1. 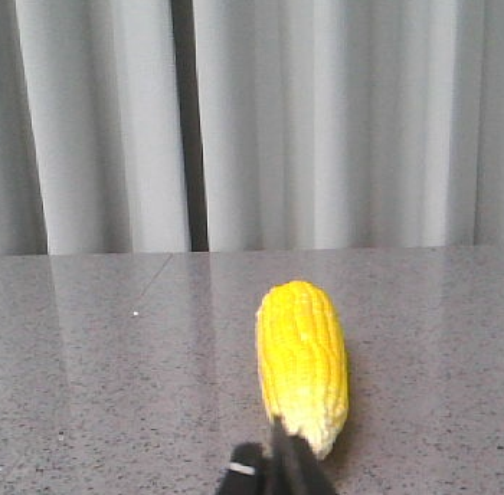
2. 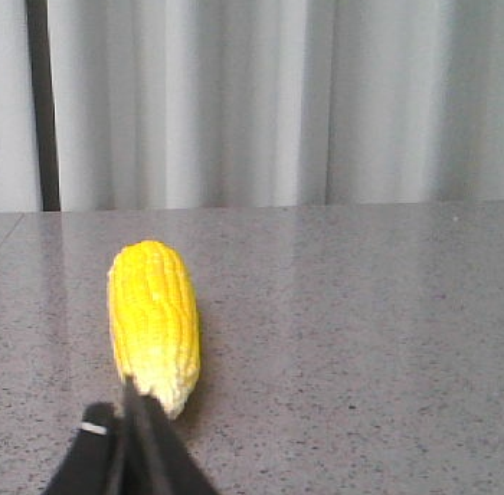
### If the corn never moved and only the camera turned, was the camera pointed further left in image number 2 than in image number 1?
no

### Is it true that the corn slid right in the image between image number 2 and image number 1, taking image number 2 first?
yes

